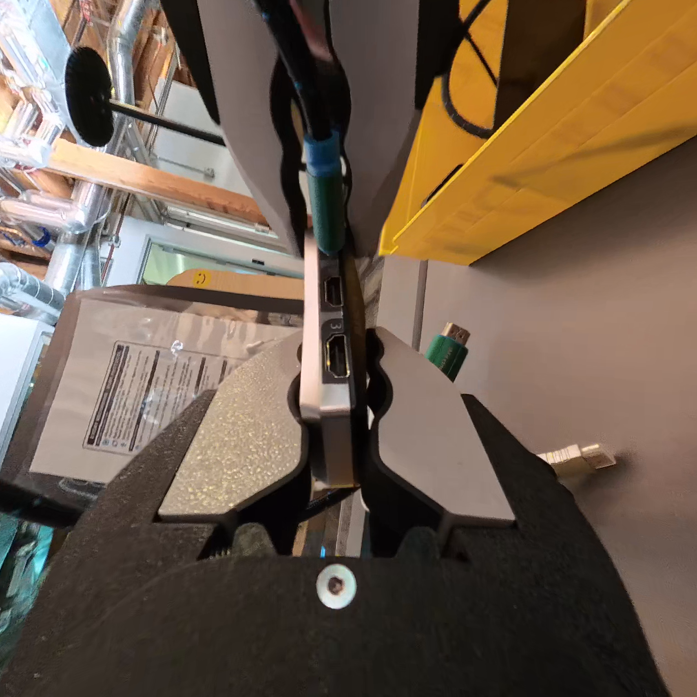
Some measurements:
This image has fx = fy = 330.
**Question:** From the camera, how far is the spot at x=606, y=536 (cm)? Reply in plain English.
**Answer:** Seen from the camera, the spot at x=606, y=536 lies at a depth of 18.7cm.

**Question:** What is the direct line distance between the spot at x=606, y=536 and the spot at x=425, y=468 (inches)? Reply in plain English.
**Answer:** The Euclidean distance from the spot at x=606, y=536 to the spot at x=425, y=468 measures 7.5in.

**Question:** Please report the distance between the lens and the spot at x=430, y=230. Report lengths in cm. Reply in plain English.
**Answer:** From where the picture was taken, the spot at x=430, y=230 is about 30.1cm away.

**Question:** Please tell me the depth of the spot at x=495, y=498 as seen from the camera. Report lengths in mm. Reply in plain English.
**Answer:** From where the picture was taken, the spot at x=495, y=498 is about 66mm away.

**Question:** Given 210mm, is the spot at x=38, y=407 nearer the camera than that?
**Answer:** no

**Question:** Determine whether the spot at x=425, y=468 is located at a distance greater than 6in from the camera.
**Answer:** no

